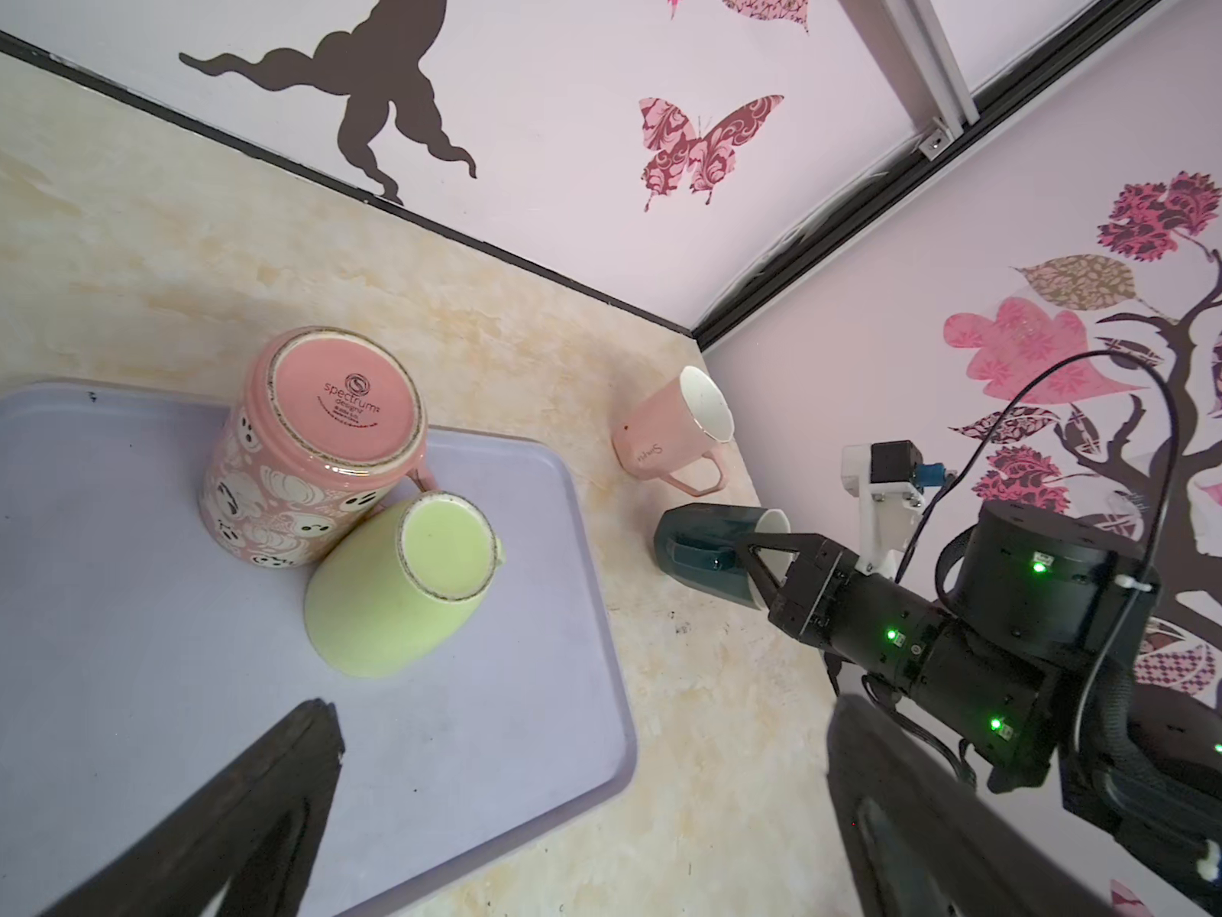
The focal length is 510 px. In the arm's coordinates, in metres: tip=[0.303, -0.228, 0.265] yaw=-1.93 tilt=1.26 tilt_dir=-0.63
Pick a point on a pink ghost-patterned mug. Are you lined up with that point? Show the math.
Pink ghost-patterned mug: pixel (322, 441)
Spot straight below the gripper: (249, 829)
Error right in the image ≈ -0.043 m, ignoring height (the point only appears right of the landing spot because of the viewpoint)
Error up in the image ≈ 0.126 m
Image right, in the arm's axes = (cos(yaw), sin(yaw)) = (cos(-1.93), sin(-1.93)) = (-0.352, -0.936)
Image up, in the arm's axes = (-sin(yaw), cos(yaw)) = (0.936, -0.352)
Move = error right * image right + error up * image up = -0.043 * (-0.352, -0.936) + 0.126 * (0.936, -0.352) = (0.133, -0.004) m
New position = tip + move = (0.303, -0.228) + (0.133, -0.004) = (0.436, -0.232) m
Distance to move = sqrt(0.133^2 + (-0.004)^2) = 0.133 m
Lined up (within 0.02 m)? 0.133 >= 0.02, so no
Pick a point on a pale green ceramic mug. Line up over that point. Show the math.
Pale green ceramic mug: pixel (399, 587)
Spot straight below the gripper: (249, 829)
Error right in the image ≈ 0.012 m
Error up in the image ≈ 0.084 m
Image right, in the arm's axes = (cos(yaw), sin(yaw)) = (cos(-1.93), sin(-1.93)) = (-0.352, -0.936)
Image up, in the arm's axes = (-sin(yaw), cos(yaw)) = (0.936, -0.352)
Move = error right * image right + error up * image up = 0.012 * (-0.352, -0.936) + 0.084 * (0.936, -0.352) = (0.074, -0.041) m
New position = tip + move = (0.303, -0.228) + (0.074, -0.041) = (0.377, -0.269) m
Distance to move = sqrt(0.074^2 + (-0.041)^2) = 0.085 m
Lined up before moving (within 0.02 m)? 0.085 >= 0.02, so no
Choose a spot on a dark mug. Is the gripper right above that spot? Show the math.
Dark mug: pixel (699, 529)
Spot straight below the gripper: (249, 829)
Error right in the image ≈ 0.289 m
Error up in the image ≈ 0.223 m
Image right, in the arm's axes = (cos(yaw), sin(yaw)) = (cos(-1.93), sin(-1.93)) = (-0.352, -0.936)
Image up, in the arm's axes = (-sin(yaw), cos(yaw)) = (0.936, -0.352)
Move = error right * image right + error up * image up = 0.289 * (-0.352, -0.936) + 0.223 * (0.936, -0.352) = (0.107, -0.349) m
New position = tip + move = (0.303, -0.228) + (0.107, -0.349) = (0.410, -0.577) m
Distance to move = sqrt(0.107^2 + (-0.349)^2) = 0.365 m
Lined up (within 0.02 m)? 0.365 >= 0.02, so no
